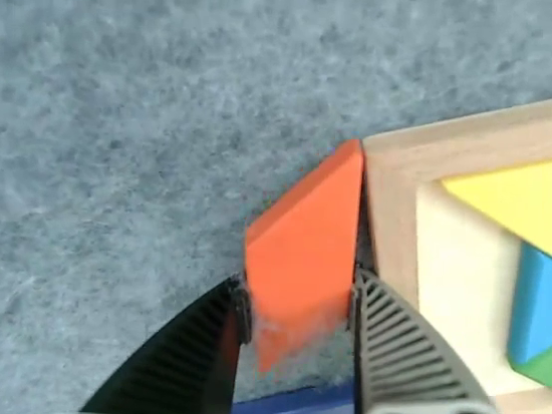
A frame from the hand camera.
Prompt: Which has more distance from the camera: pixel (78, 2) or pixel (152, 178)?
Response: pixel (152, 178)

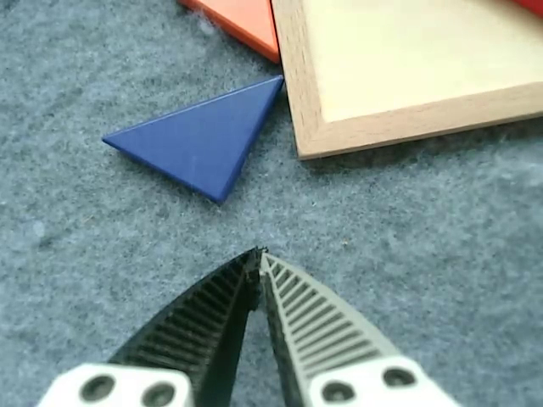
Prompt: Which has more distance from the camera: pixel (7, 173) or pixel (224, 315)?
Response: pixel (7, 173)

